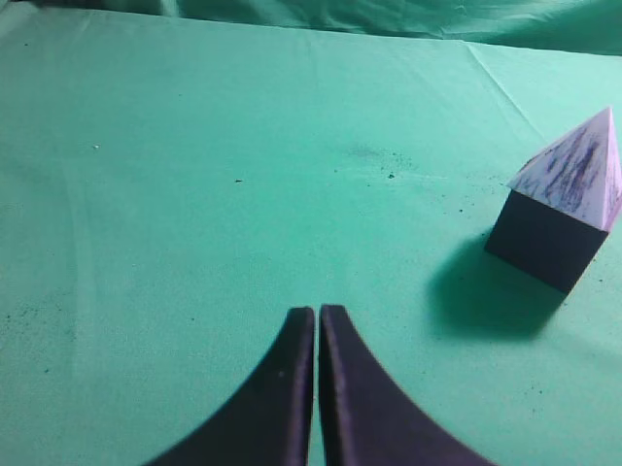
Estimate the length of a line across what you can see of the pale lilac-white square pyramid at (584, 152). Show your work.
True size ≈ 7.5 cm
Opposite edges: (558, 209), (605, 109)
Size in the image = √((605 − 558)² + (209 − 109)²) = 110 px
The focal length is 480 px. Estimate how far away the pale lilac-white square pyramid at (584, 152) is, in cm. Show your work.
Depth = focal length × true size ÷ size in the image = 480 × 7.5 ÷ 110 = 32.7 cm
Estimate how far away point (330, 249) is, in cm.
33.9
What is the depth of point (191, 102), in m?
0.48
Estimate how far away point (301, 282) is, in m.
0.31
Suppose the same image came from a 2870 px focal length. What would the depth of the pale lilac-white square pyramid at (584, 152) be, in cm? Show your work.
Depth = focal length × true size ÷ size in the image = 2870 × 7.5 ÷ 110 = 195.7 cm
